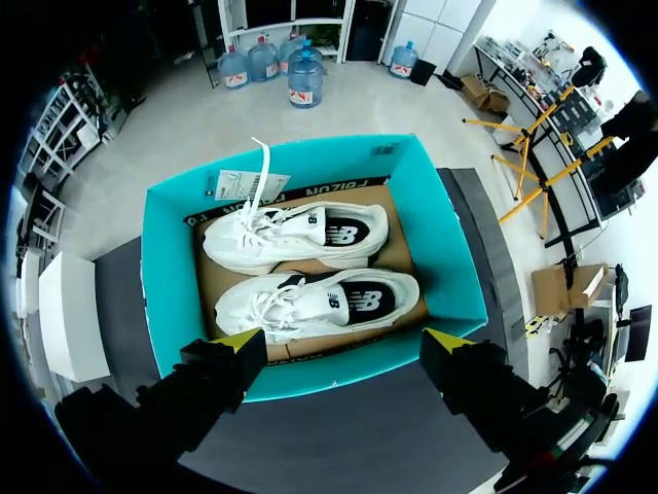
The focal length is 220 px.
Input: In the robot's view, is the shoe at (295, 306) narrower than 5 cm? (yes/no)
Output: no
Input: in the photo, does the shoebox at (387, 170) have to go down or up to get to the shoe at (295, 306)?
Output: down
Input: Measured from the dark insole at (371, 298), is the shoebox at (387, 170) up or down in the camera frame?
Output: up
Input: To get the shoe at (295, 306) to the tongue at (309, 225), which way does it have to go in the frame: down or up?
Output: up
